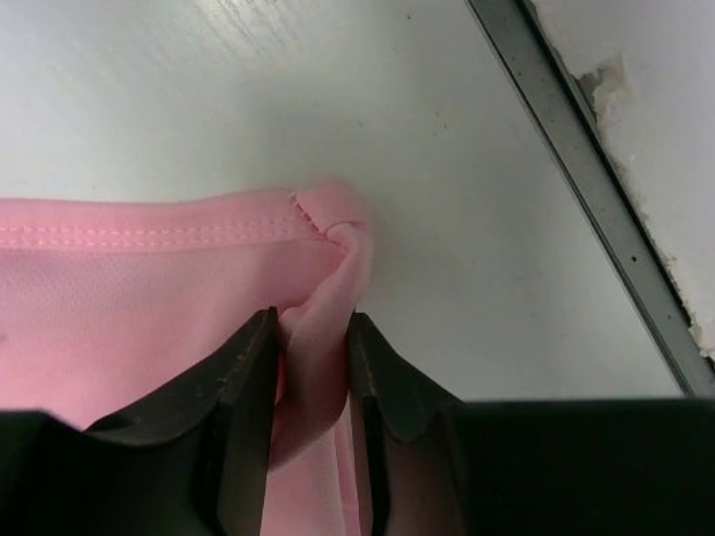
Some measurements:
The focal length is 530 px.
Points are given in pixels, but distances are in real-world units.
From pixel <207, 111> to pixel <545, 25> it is 0.08 m.
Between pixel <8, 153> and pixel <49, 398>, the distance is 0.07 m.
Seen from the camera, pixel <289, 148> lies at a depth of 0.14 m.
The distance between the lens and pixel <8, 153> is 0.13 m.
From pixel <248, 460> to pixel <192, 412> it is 0.03 m.
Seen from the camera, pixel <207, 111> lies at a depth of 0.13 m.
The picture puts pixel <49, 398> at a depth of 0.15 m.
